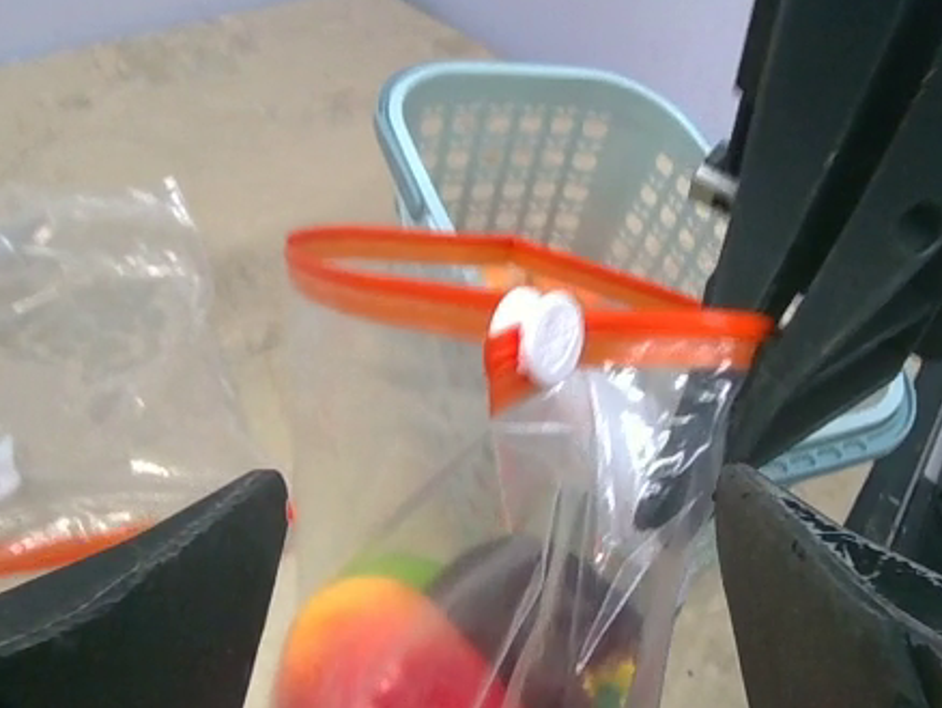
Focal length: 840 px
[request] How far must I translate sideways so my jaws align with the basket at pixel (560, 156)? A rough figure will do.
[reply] 2 cm right.
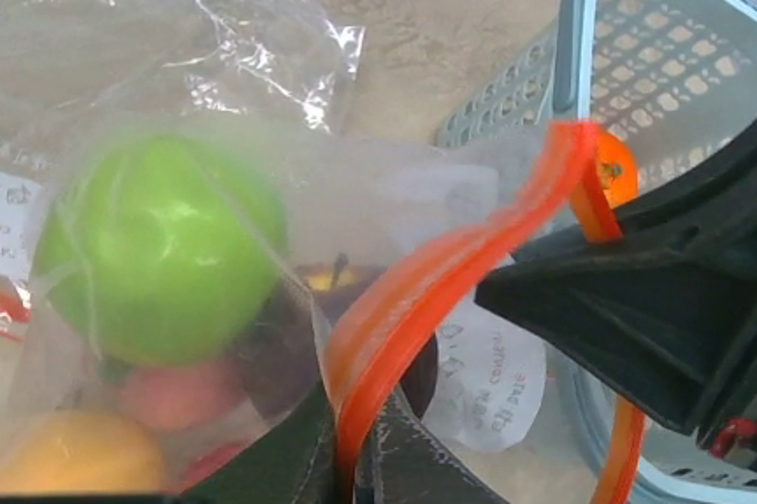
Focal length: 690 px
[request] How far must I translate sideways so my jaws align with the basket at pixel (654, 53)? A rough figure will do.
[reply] 17 cm right.
